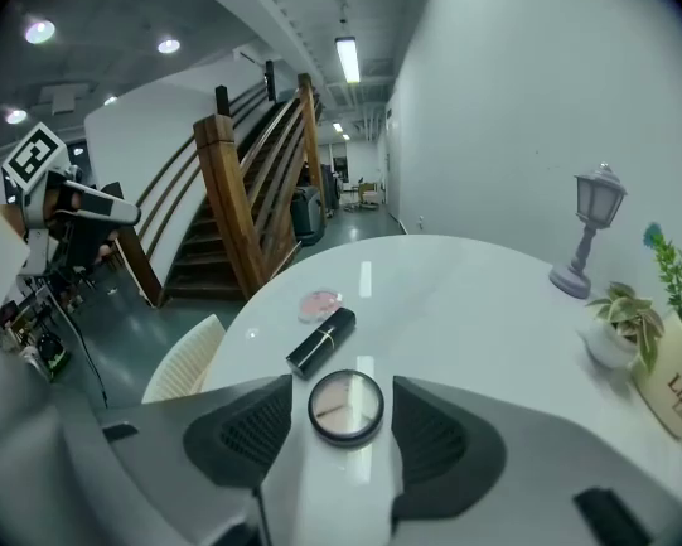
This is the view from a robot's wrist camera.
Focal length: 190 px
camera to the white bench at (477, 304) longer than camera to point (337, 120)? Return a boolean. false
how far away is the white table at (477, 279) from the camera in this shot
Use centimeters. It's roughly 23.4 cm from the lens.
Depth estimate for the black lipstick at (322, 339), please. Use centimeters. The depth is 15.3 cm.
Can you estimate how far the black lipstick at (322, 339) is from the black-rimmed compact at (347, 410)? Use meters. About 0.063 m apart.
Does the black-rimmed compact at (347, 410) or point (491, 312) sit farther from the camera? Point (491, 312) lies farther out.
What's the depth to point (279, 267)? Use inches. 70.7 in.
